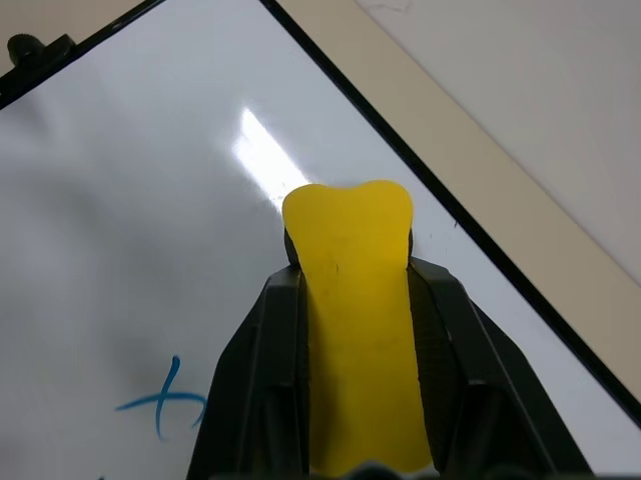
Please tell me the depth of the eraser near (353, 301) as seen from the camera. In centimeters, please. 9 centimeters.
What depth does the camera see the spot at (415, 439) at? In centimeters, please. 8 centimeters.
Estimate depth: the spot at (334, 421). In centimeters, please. 8 centimeters.
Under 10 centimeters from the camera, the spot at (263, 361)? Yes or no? Yes.
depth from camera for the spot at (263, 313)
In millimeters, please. 75 millimeters.
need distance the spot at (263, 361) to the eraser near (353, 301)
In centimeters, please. 3 centimeters.
